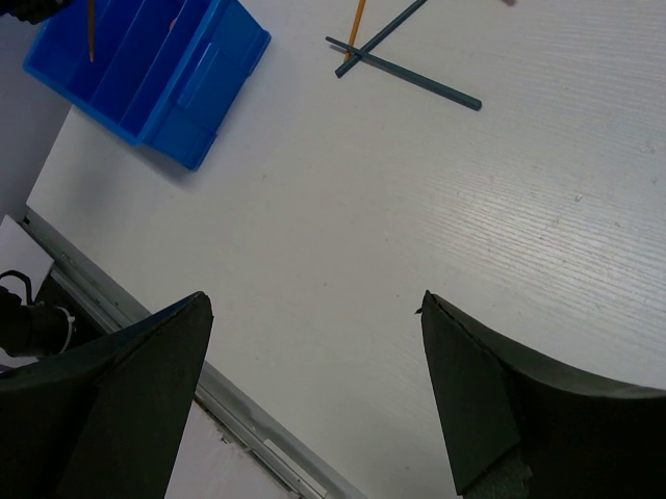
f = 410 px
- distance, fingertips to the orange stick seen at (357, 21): 0.386 m
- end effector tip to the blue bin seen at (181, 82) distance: 0.371 m
